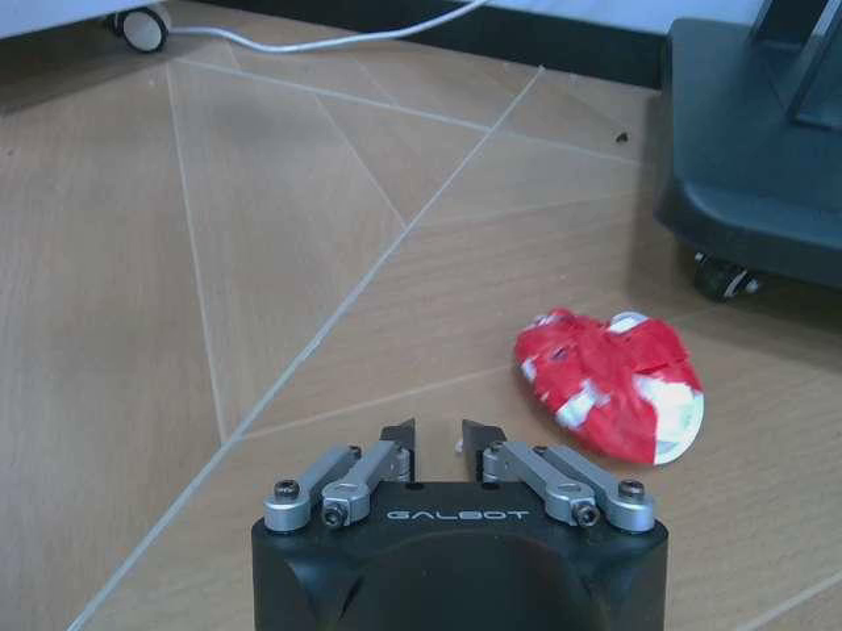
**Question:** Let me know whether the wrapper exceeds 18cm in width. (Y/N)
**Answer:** N.

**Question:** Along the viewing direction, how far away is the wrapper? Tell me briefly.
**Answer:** Approximately 22.5cm.

